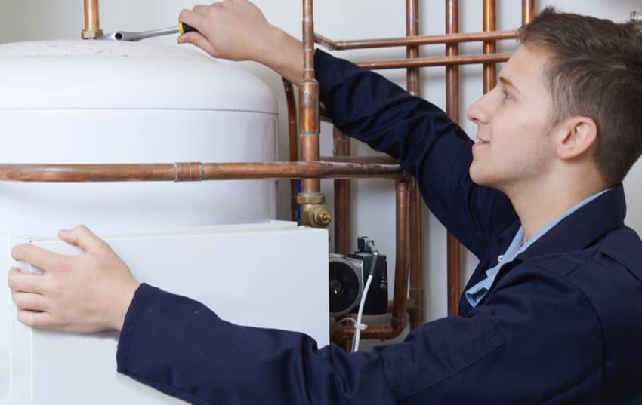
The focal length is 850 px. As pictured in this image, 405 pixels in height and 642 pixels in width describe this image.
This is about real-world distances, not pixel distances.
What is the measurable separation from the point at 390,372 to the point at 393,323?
0.60m

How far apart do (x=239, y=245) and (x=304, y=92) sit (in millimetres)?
311

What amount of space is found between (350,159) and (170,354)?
67cm

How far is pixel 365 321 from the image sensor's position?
57.5 inches

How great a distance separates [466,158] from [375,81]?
0.18m

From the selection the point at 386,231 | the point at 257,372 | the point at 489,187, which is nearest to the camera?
the point at 257,372

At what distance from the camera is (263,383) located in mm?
786

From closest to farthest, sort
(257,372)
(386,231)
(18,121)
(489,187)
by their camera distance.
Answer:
(257,372) → (18,121) → (489,187) → (386,231)

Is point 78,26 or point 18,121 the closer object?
point 18,121

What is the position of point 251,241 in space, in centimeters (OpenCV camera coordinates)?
(-8, 4, 93)

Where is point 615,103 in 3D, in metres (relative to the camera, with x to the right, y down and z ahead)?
(0.35, -0.12, 1.01)

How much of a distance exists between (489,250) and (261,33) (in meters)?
0.45

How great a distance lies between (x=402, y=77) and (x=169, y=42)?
46 centimetres

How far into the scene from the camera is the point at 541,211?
1.04 metres

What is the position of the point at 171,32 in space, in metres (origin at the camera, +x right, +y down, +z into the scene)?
(-0.22, -0.25, 1.23)

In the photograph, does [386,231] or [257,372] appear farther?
[386,231]

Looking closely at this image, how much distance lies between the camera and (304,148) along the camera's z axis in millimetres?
1147

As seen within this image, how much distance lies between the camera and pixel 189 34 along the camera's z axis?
1.22 m

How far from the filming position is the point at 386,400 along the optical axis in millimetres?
783

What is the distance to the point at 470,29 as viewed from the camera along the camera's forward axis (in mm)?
1474

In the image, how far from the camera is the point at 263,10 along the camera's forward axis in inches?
61.4

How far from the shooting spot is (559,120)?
3.30 ft

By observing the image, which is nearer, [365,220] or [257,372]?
[257,372]
